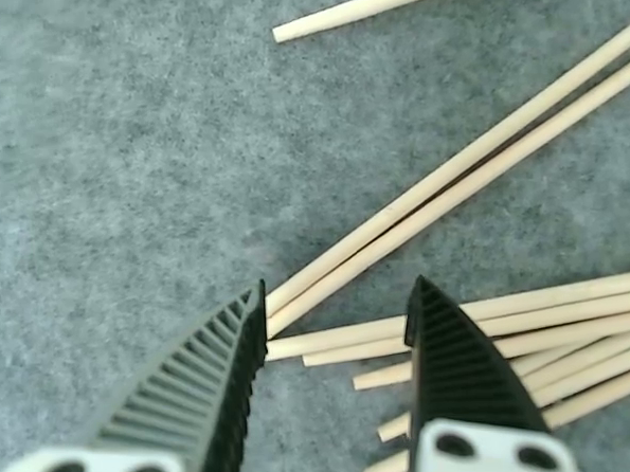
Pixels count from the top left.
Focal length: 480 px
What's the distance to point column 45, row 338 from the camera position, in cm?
Looks like 15 centimeters.
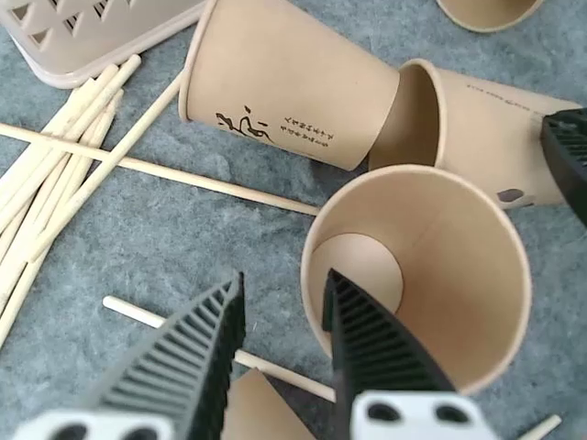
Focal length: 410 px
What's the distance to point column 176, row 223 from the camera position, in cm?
Looks like 21 centimeters.
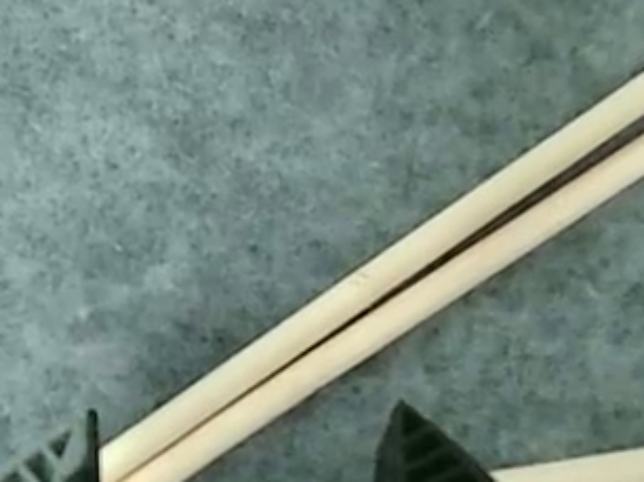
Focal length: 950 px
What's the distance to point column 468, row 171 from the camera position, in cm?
Looks like 15 centimeters.
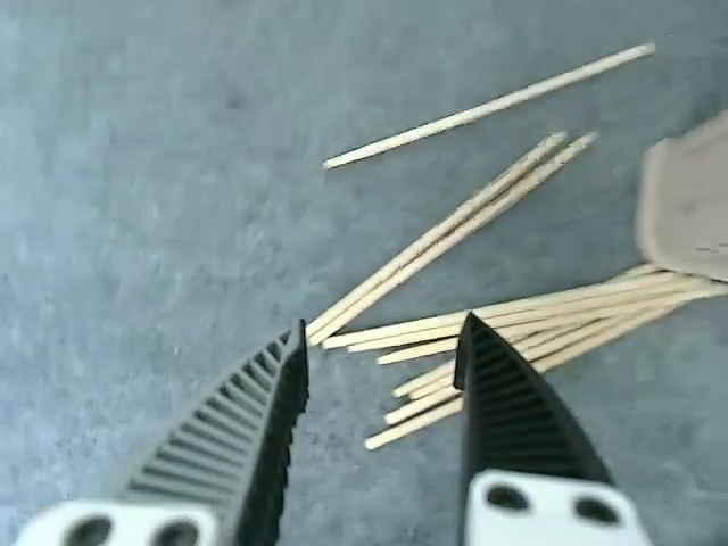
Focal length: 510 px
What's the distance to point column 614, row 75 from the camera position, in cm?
Looks like 29 centimeters.
